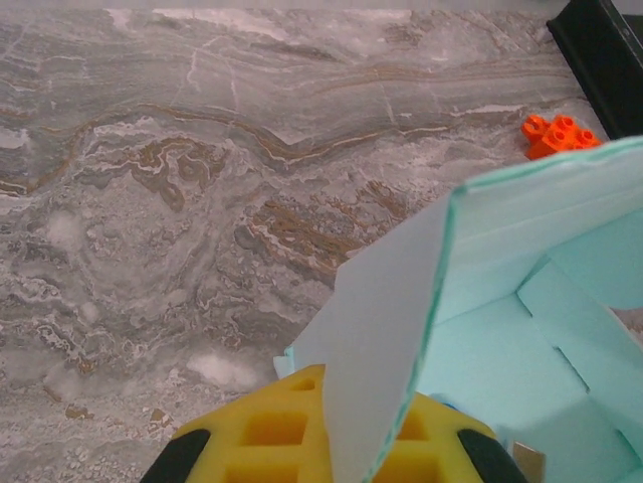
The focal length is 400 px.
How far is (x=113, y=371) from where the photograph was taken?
0.596ft

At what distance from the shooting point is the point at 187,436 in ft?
0.204

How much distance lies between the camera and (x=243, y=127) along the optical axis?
24.9cm

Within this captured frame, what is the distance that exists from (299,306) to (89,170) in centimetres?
14.0

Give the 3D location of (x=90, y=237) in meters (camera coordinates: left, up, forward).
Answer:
(0.123, 0.002, 0.204)

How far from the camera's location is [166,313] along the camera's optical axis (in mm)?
196

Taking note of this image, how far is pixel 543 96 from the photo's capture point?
1.033 feet

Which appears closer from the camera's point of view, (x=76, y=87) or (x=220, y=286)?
(x=220, y=286)

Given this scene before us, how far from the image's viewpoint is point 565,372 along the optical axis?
0.211 metres

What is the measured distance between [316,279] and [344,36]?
19.6 cm

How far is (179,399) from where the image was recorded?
182 mm

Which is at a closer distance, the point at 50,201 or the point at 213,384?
the point at 213,384

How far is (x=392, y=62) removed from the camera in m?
0.298

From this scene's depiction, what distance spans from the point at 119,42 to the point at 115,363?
20.6 centimetres

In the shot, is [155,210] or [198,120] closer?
[155,210]

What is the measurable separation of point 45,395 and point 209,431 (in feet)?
0.515

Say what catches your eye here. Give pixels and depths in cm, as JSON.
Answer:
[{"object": "paper box", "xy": [502, 346], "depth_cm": 21.2}]

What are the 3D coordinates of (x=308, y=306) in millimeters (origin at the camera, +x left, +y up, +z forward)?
(9, -34, 211)
